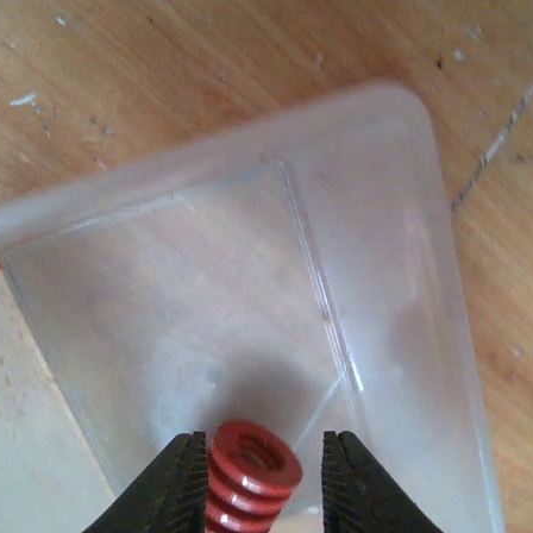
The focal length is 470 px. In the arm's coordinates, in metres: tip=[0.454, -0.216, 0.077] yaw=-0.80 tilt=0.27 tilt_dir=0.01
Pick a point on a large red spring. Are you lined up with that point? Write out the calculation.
Large red spring: at (255, 470)
Going straight down, the gripper lands at: (229, 349)
Gap right in the picture ≈ 0.003 m
Gap up in the picture ≈ -0.026 m
Picture right, in the arm's axes = (cos(yaw), sin(yaw)) = (cos(-0.80), sin(-0.80)) = (0.697, -0.717)
Picture up, in the arm's axes = (-sin(yaw), cos(yaw)) = (0.717, 0.697)
Move = gap right × picture right + gap up × picture up = 0.003 × (0.697, -0.717) + (-0.026) × (0.717, 0.697) = (-0.017, -0.020) m
New position = tip + move = (0.454, -0.216) + (-0.017, -0.020) = (0.437, -0.236) m
Length of the move = √((-0.017)² + (-0.020)²) = 0.026 m
Lined up (within 0.02 m)? 0.026 ≥ 0.02, so no
